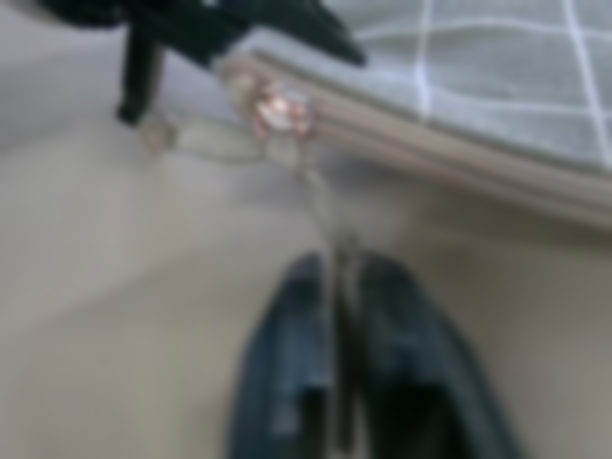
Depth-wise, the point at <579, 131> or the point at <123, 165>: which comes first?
point at <579, 131>
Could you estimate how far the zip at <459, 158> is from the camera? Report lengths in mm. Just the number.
82
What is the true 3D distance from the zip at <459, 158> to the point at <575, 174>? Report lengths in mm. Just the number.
26
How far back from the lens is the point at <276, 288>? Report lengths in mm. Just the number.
111
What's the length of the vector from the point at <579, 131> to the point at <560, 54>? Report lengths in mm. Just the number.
31
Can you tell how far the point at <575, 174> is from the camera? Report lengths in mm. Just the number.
82
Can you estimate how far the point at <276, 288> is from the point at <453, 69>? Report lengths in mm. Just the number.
79
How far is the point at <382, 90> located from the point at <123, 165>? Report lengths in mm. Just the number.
118
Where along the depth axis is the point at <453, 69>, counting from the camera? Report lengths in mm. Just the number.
103
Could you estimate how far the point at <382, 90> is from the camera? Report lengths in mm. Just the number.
85
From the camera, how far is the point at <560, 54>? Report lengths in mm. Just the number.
104
